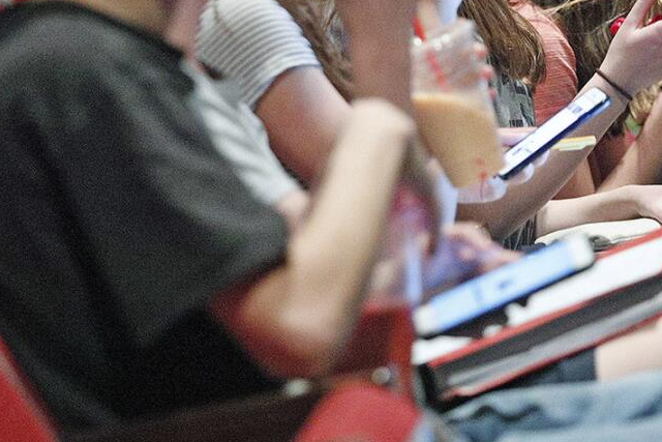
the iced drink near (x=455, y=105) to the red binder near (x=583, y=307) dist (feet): 0.7
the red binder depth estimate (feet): 6.3
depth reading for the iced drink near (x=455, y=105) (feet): 6.1
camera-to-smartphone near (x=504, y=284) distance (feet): 6.2
